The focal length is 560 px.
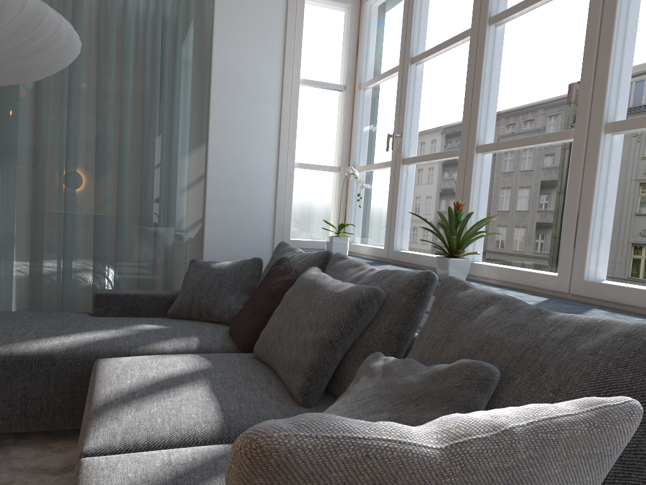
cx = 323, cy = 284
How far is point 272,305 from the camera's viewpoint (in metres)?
2.42

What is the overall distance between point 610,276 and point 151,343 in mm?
63140

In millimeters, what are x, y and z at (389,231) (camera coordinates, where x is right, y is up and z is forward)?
(378, 301, 3168)

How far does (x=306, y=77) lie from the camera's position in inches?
1174

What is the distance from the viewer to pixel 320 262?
8.28ft

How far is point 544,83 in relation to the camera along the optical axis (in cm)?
2409

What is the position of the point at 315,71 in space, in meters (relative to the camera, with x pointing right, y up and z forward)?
(-0.42, 11.41, 29.86)

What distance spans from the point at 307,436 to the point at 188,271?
109 inches

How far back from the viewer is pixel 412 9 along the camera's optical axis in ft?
9.79

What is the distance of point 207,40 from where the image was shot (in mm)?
3359

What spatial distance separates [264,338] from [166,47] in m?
2.06

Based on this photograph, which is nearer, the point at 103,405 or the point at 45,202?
the point at 103,405

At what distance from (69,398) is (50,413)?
94 millimetres

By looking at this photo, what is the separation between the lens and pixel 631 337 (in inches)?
38.8

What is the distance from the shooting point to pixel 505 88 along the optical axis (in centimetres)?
2492

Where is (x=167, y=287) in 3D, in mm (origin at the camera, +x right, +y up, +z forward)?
(-966, -16, 3466)

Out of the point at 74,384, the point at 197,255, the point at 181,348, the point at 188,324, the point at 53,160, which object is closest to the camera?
the point at 74,384

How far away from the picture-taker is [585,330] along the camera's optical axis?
1084mm

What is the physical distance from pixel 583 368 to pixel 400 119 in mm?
2330

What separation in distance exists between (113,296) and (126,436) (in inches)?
66.9

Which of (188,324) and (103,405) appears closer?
(103,405)

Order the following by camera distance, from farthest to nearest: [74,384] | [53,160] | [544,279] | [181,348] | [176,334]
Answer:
1. [53,160]
2. [176,334]
3. [181,348]
4. [74,384]
5. [544,279]

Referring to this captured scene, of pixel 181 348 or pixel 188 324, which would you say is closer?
pixel 181 348
